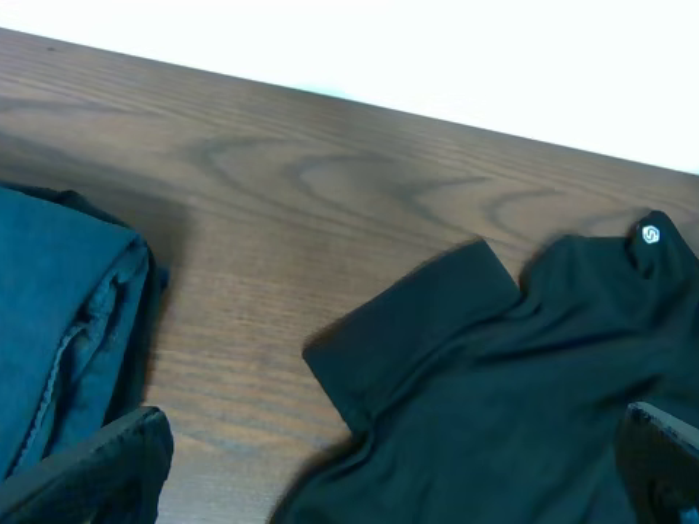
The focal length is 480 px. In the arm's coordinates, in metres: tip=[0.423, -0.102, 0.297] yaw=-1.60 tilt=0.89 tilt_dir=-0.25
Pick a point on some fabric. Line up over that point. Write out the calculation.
Fabric: pixel (484, 376)
Where the gripper would land: (292, 455)
Error right in the image: about 0.162 m
Error up in the image: about 0.068 m
Image right, in the arm's axes = (cos(yaw), sin(yaw)) = (cos(-1.60), sin(-1.60)) = (-0.029, -1.000)
Image up, in the arm's axes = (-sin(yaw), cos(yaw)) = (1.000, -0.029)
Move = error right * image right + error up * image up = 0.162 * (-0.029, -1.000) + 0.068 * (1.000, -0.029) = (0.063, -0.164) m
New position = tip + move = (0.423, -0.102) + (0.063, -0.164) = (0.486, -0.266) m
Length of the move = sqrt(0.063^2 + (-0.164)^2) = 0.176 m
Already lined up (within 0.02 m)? 0.176 >= 0.02, so no
